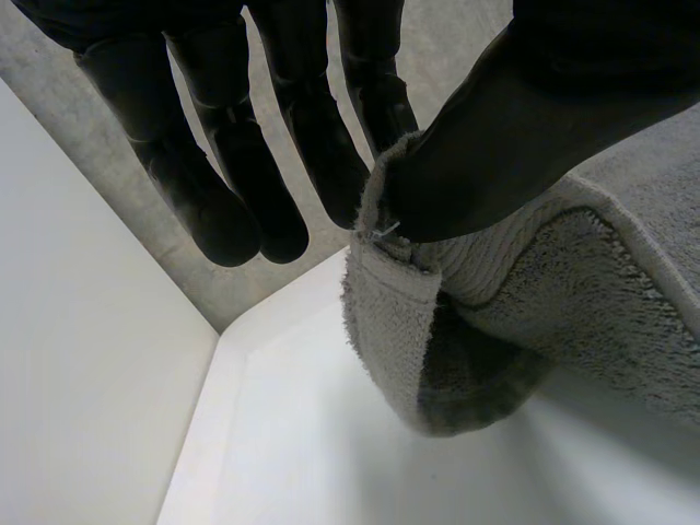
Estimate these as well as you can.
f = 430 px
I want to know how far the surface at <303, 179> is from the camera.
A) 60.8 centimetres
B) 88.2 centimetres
A) 60.8 centimetres
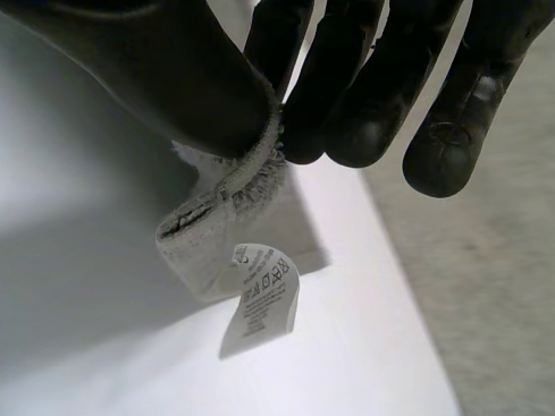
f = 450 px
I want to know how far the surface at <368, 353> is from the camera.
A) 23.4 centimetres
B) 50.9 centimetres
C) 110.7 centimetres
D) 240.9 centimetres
B) 50.9 centimetres
